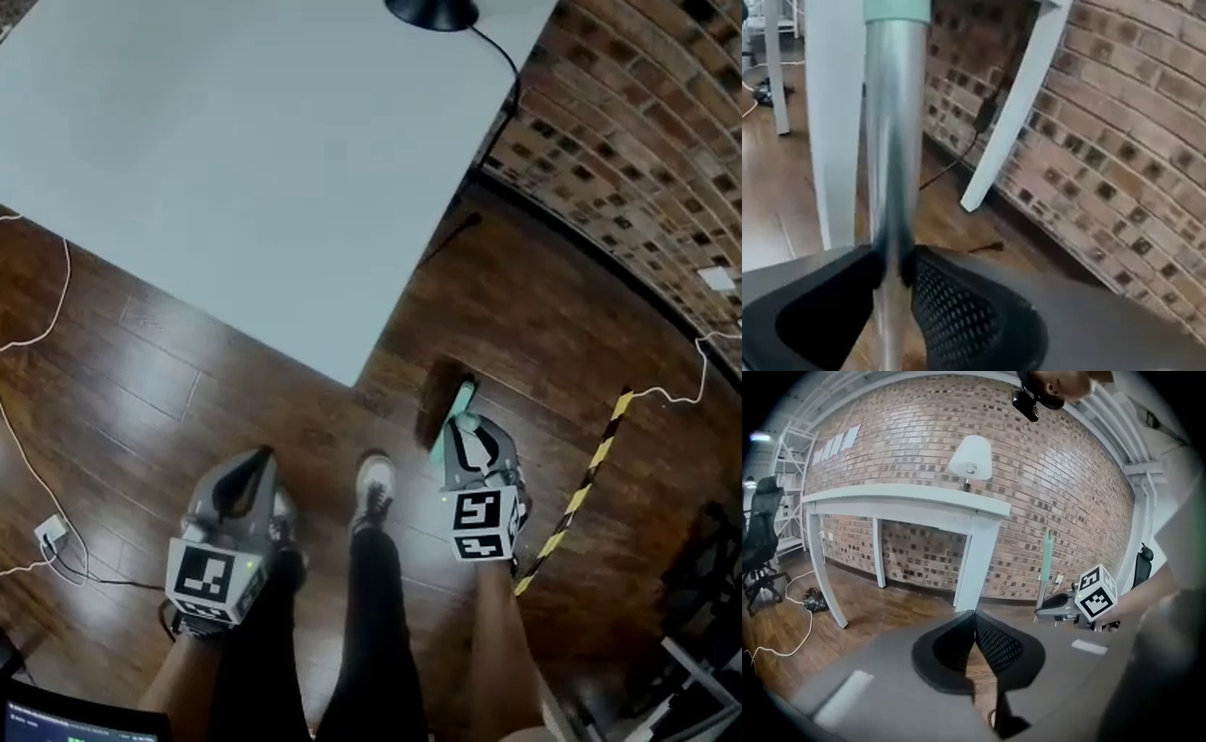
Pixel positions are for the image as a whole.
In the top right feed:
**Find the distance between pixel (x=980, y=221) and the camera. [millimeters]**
That's 863 mm.

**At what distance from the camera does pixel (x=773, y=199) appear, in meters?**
The camera is 0.570 m from pixel (x=773, y=199).

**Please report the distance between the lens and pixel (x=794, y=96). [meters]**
Pixel (x=794, y=96) sits about 0.981 m away.

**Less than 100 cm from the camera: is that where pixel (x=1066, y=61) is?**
yes

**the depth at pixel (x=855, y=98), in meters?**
Looks like 0.202 m.

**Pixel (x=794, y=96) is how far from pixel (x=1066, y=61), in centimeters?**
~136.2 cm

